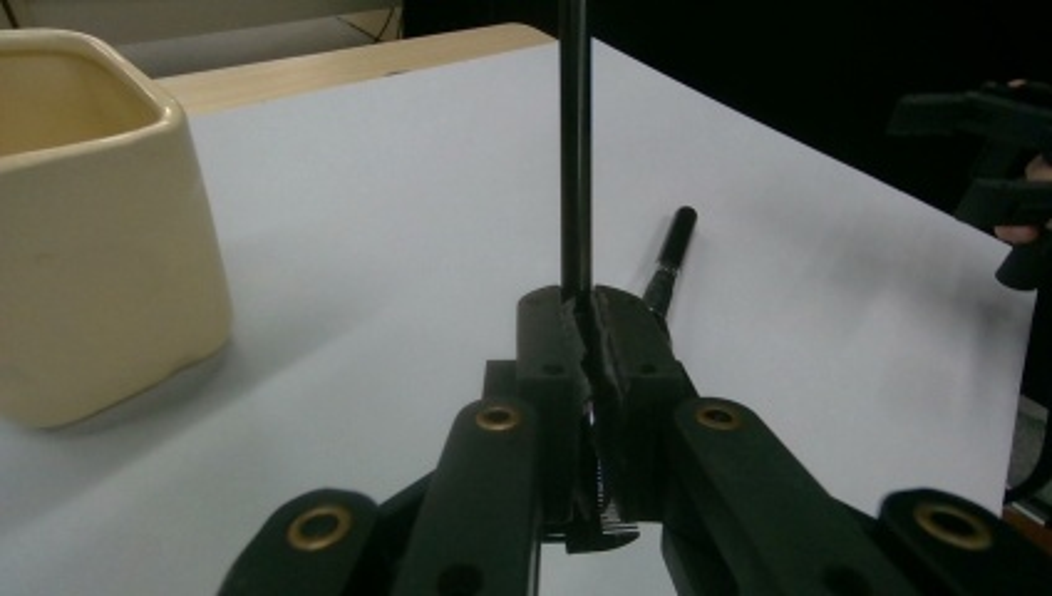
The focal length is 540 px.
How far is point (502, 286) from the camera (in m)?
0.302
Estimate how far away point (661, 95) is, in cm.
54.9
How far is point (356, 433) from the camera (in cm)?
22.1
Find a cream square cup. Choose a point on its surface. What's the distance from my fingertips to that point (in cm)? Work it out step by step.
Where the fingertips would meet: pixel (572, 333), depth ≈ 11.4 cm
Cream square cup: pixel (85, 234), depth ≈ 15.8 cm
Ahead = object depth − fingertip depth = 15.8 − 11.4 = 4.4 cm
Right of the fingertips ≈ -14.0 cm
Down from the fingertips ≈ -2.6 cm
Total distance = √(ahead² + right² + down²) = √(4.4² + (-14.0)² + (-2.6)²) = 14.9 cm
